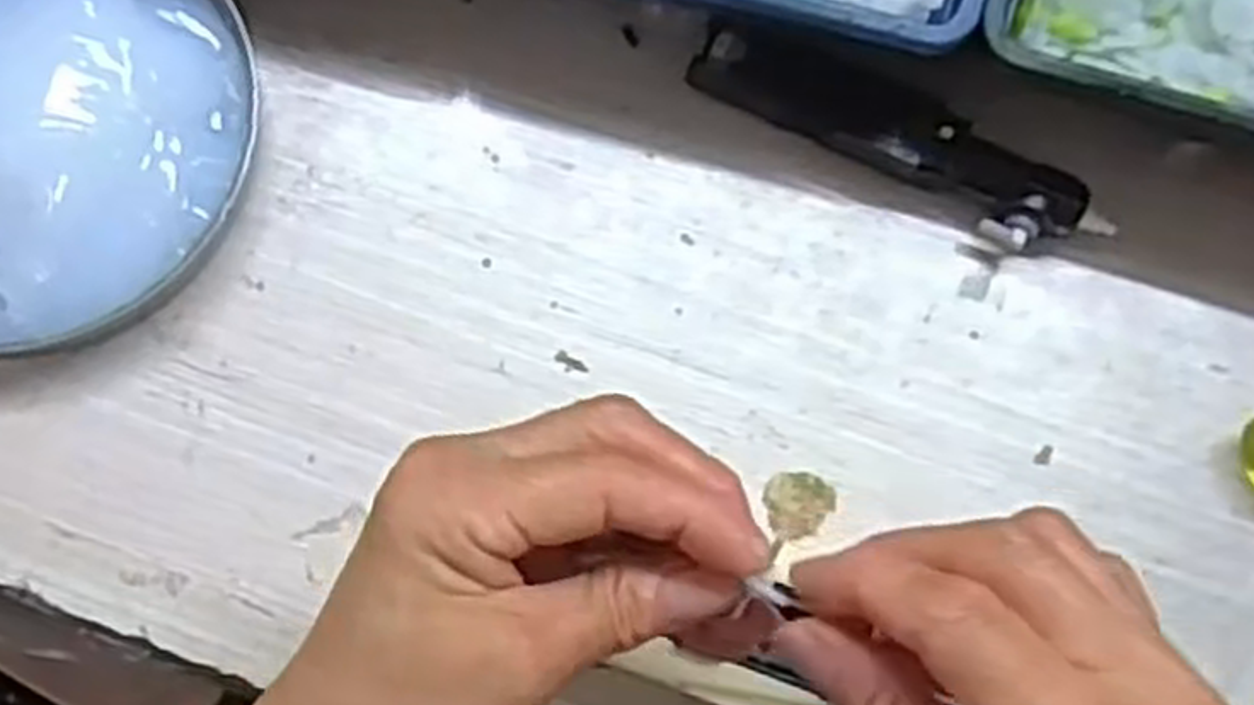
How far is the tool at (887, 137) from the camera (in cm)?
39.1
